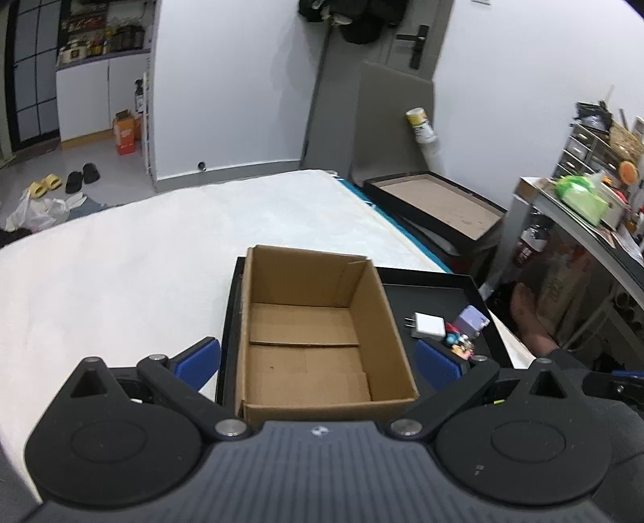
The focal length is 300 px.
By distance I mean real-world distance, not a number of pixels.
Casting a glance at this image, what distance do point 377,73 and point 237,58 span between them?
0.814 m

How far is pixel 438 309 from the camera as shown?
1.528ft

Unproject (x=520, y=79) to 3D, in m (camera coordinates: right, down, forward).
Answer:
(0.649, -0.607, 0.659)

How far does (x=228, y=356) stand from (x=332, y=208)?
0.417 m

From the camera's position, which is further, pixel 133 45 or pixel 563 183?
pixel 133 45

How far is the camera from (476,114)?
84.5cm

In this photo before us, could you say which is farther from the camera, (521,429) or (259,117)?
(259,117)

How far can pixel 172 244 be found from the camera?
48.0 centimetres

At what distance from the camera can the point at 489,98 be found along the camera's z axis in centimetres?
78.4

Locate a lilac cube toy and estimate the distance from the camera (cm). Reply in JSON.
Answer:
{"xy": [471, 319], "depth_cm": 40.6}

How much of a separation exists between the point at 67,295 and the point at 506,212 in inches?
45.74

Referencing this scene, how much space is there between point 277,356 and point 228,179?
4.789ft

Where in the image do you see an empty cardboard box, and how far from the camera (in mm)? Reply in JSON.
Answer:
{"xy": [318, 326], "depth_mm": 385}

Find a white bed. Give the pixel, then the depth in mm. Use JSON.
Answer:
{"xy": [121, 274], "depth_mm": 406}

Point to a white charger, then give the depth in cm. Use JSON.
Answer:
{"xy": [430, 326], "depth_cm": 40.9}

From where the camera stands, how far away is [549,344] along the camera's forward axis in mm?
526

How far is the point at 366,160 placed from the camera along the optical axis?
2.913 feet

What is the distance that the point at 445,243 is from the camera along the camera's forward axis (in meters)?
0.661

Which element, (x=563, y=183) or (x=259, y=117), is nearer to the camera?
(x=563, y=183)

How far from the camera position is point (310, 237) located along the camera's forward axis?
1.829 feet

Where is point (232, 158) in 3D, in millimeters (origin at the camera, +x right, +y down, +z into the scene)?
(-476, -609, 1548)
